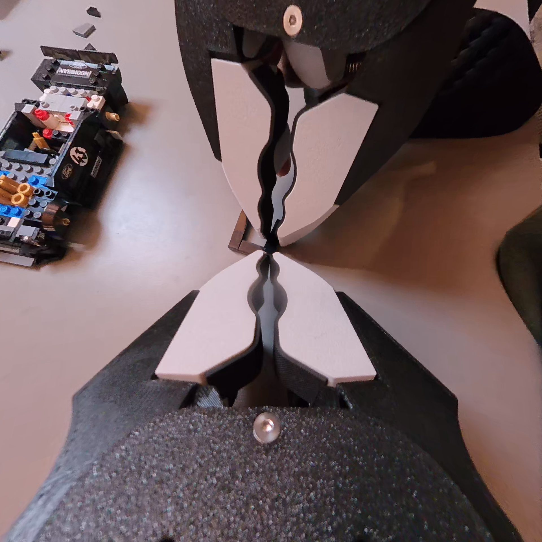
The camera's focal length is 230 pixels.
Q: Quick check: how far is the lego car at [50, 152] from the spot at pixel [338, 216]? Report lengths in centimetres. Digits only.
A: 20.9
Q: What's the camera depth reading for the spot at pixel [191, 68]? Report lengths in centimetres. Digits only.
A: 9.1
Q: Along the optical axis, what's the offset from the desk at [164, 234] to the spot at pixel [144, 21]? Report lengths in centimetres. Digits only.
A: 6.8
